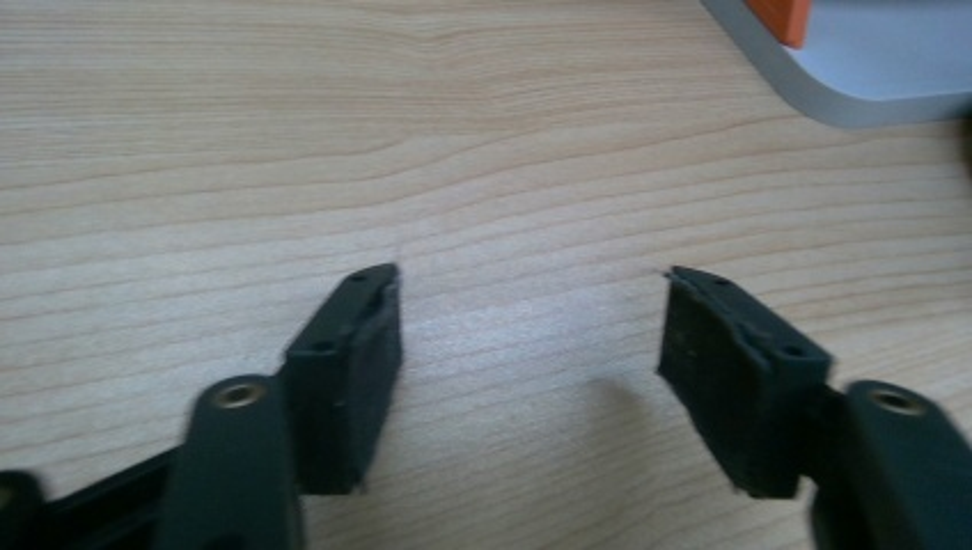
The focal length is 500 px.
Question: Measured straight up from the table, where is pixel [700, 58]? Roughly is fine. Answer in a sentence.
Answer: Its height is 0 inches.

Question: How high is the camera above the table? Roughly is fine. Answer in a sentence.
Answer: The camera is at 4 inches.

